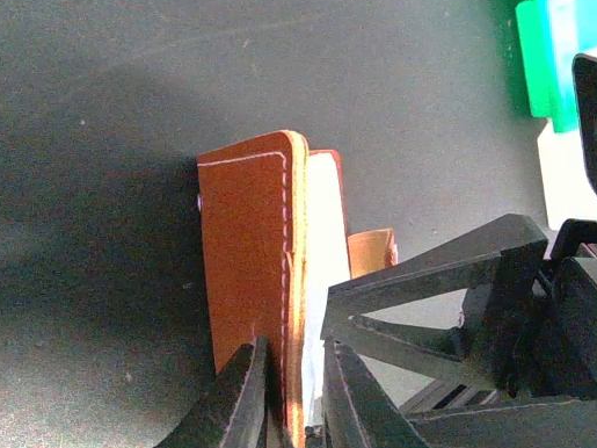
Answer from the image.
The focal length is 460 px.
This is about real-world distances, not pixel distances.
[request] I'd like to know the distance between the point at 298,2 and the point at 50,287.
[reply] roughly 145 mm
[request] How far is the point at 295,419 located from the point at 399,178?
[reply] roughly 177 mm
[request] At what distance from the camera does the point at 399,178 appear?
[reply] roughly 248 mm
[request] In this picture, how far from the camera is the point at 250,175?
[reply] roughly 111 mm
[request] How far from the camera would you say the point at 50,287 is?
[reply] roughly 121 mm
[request] I'd like the distance from the camera to the point at 364,272.
[reply] roughly 198 mm
[request] Which would the camera see as farther away: the point at 285,233 or the point at 298,2?
[reply] the point at 298,2
[request] what is distance of the point at 295,419 to the camera
[reply] roughly 93 mm
